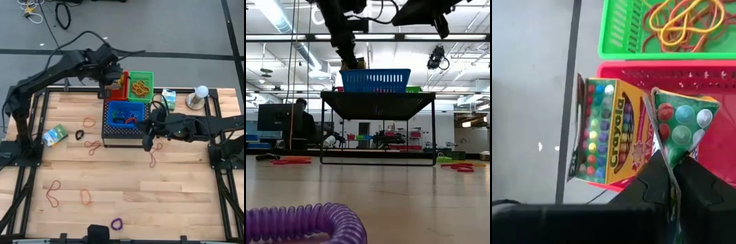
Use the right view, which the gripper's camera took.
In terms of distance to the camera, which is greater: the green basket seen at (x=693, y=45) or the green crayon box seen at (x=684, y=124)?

Probably the green basket.

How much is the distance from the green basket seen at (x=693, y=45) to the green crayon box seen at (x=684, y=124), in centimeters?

Around 15.6 cm, point to point.

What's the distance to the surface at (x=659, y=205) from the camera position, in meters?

It's 0.057 m away.

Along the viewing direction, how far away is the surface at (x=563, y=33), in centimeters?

Around 173.4 cm.

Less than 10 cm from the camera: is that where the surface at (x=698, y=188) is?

Yes.

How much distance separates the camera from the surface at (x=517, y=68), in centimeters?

It's about 200.0 cm away.

